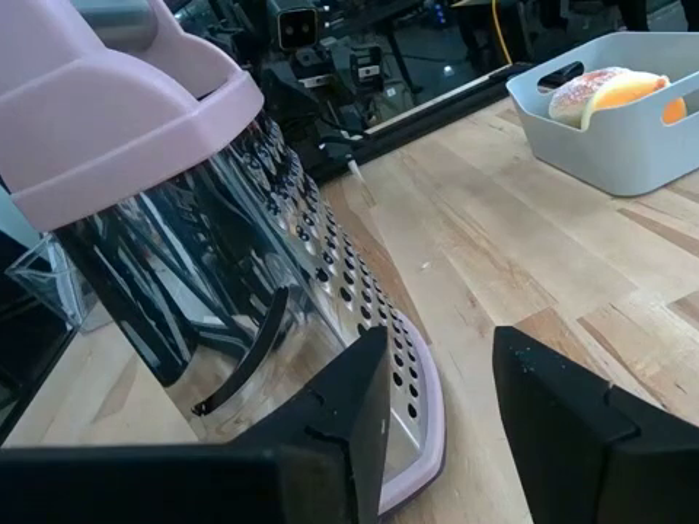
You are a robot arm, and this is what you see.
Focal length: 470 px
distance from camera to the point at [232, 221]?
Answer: 18.0 centimeters
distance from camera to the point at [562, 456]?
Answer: 6.8 centimeters
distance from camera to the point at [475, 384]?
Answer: 27.8 centimeters
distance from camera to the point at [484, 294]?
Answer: 34.5 centimeters
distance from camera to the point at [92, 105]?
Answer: 15.5 centimeters
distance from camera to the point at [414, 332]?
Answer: 29.1 centimeters
